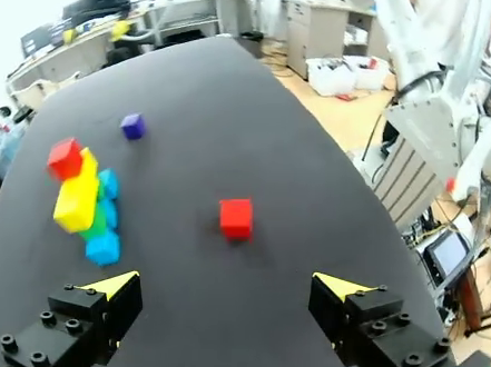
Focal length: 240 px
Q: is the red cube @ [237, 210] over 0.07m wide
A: No
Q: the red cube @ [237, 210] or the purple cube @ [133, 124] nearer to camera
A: The red cube
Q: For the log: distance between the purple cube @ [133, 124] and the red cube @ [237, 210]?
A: ~0.242m
